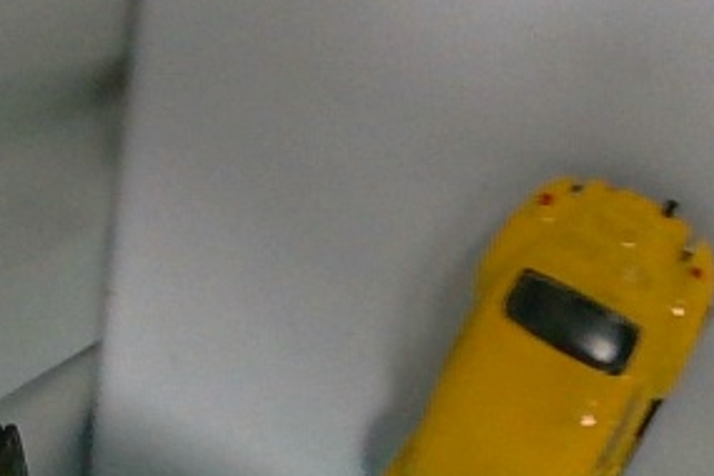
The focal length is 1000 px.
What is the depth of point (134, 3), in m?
0.262
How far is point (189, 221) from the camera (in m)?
0.267
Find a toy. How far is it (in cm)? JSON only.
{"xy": [549, 389], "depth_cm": 19.1}
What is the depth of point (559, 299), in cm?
19.2
